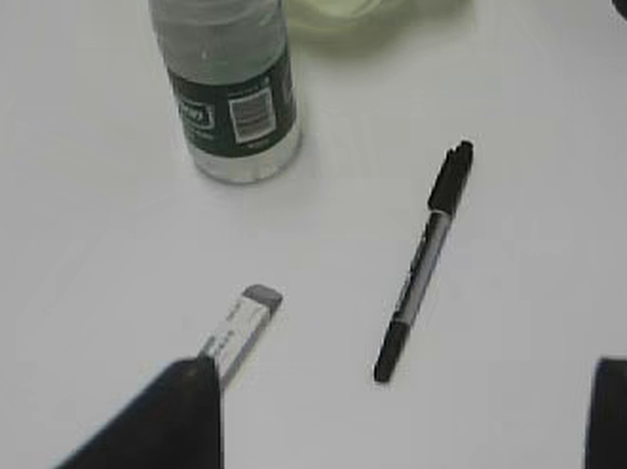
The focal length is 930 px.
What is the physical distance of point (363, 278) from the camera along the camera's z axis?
17.53 inches

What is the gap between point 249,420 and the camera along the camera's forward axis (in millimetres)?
409

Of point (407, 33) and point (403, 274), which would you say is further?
point (407, 33)

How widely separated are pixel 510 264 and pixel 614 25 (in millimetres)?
183

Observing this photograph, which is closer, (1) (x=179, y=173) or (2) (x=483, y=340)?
(2) (x=483, y=340)

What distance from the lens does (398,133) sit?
49.5cm

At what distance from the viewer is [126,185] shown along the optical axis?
0.49 meters

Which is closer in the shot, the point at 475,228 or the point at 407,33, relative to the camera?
the point at 475,228

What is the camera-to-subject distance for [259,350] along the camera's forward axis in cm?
42.7

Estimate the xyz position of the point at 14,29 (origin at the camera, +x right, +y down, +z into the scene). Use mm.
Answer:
(-177, -122, 565)

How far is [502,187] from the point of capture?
469mm

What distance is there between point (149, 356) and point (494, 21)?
27.8 centimetres

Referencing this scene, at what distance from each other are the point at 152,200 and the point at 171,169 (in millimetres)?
21

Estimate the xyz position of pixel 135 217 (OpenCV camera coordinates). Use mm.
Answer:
(-89, -9, 476)

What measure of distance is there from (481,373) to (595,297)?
67 mm

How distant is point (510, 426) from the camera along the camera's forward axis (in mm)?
397

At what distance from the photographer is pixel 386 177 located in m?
0.48
